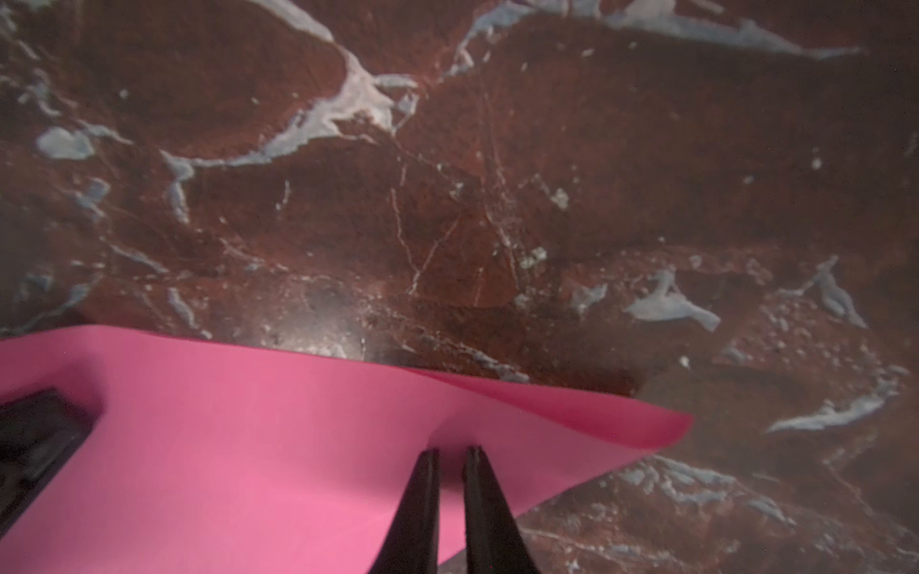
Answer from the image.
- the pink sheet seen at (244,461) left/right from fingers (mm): left: 62
